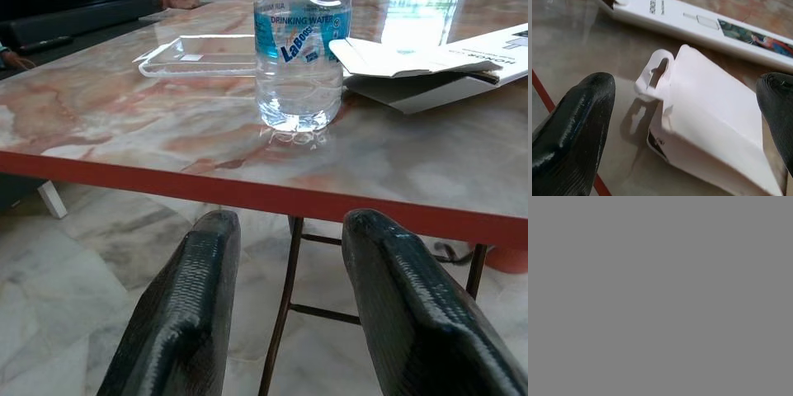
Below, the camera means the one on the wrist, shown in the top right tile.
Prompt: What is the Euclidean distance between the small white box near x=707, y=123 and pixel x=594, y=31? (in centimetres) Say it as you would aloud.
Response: twelve centimetres

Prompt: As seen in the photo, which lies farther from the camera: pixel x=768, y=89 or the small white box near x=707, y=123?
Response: the small white box near x=707, y=123

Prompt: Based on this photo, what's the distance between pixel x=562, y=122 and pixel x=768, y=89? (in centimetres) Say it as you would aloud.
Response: eight centimetres

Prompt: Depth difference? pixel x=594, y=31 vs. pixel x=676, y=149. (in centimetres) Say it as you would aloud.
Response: seven centimetres

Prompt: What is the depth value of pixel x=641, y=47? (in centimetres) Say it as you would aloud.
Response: eighteen centimetres

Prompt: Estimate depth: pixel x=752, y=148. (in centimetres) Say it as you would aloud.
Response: thirteen centimetres

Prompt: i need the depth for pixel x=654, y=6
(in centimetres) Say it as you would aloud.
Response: eighteen centimetres

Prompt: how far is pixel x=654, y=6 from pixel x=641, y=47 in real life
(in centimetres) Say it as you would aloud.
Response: four centimetres

